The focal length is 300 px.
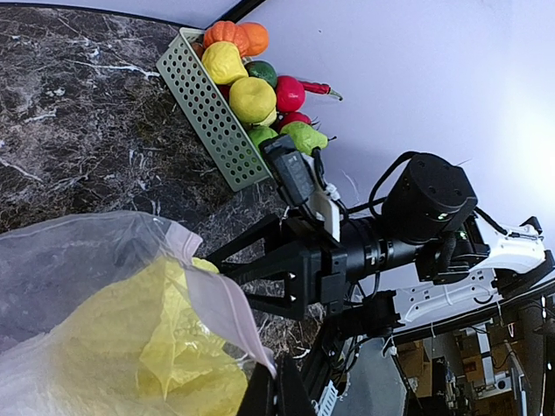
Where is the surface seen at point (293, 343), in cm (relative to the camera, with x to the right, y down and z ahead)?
(2.8, 22.8, 47.2)

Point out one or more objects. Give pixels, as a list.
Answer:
- pale green mesh basket (207, 111)

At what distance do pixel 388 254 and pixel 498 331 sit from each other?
0.718m

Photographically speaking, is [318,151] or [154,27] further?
[154,27]

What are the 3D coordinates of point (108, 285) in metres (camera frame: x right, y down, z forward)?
(-0.156, 0.072, 0.242)

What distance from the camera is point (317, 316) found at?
1.855ft

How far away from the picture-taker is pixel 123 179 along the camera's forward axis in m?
0.331

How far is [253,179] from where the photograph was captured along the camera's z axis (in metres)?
0.472

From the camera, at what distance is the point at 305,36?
2.113 feet

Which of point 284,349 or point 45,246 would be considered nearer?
point 45,246

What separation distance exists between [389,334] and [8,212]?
61.0 cm

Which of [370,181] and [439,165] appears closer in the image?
[439,165]

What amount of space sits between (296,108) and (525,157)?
1.795 feet

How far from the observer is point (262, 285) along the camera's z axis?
0.466 meters

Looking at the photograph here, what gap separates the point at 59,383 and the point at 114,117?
1.049ft

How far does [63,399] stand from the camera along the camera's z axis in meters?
0.171

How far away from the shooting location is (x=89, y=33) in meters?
0.344

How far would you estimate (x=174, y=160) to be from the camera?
1.359 ft
